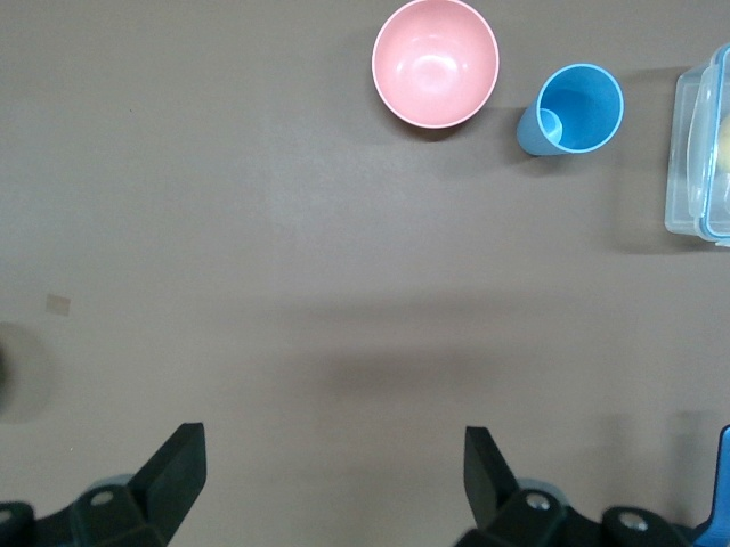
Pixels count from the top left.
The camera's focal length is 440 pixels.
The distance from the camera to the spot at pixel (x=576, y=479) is 23 in.
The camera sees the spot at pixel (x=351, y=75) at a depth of 21 in.
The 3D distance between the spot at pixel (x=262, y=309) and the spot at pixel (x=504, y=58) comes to 17 in.
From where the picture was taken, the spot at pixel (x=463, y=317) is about 22 in away.
